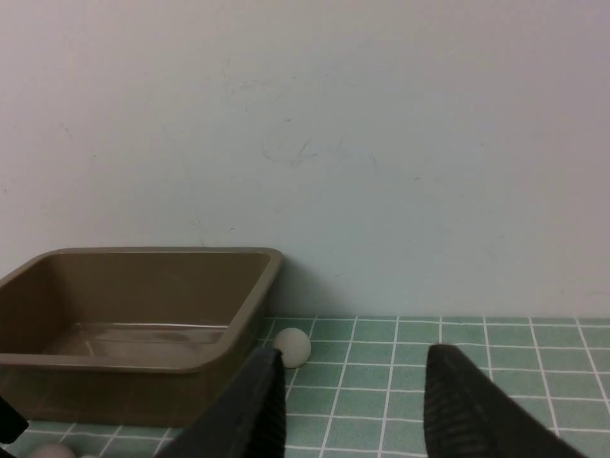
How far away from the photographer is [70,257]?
27.74 inches

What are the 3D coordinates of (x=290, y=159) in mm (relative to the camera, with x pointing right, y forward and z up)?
(-16, 624, 75)

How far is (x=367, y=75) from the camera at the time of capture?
0.571 metres

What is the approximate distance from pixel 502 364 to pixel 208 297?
1.113ft

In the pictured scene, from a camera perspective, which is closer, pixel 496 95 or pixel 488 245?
pixel 496 95

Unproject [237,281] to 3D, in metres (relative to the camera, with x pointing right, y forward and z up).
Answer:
(-0.079, 0.675, -0.061)

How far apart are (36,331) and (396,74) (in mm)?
491

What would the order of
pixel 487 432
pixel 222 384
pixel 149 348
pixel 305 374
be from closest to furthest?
pixel 487 432
pixel 222 384
pixel 305 374
pixel 149 348

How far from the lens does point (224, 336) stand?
500 millimetres

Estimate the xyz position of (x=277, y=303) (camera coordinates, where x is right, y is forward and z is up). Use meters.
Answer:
(-0.033, 0.705, -0.091)

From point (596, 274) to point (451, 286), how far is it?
154 millimetres

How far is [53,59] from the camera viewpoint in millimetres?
629

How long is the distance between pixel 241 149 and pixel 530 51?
0.306 meters

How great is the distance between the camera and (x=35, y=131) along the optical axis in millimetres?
669

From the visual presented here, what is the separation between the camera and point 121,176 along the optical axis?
67.3cm

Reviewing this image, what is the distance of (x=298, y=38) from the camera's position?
57.0cm

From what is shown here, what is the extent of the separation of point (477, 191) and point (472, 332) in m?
0.158

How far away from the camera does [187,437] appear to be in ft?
0.272

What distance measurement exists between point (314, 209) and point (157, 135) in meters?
0.189

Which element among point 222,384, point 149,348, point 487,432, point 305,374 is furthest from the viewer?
point 149,348

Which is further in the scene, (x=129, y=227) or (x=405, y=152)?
(x=129, y=227)

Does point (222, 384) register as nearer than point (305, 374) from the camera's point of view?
Yes

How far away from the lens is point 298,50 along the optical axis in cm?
57.4
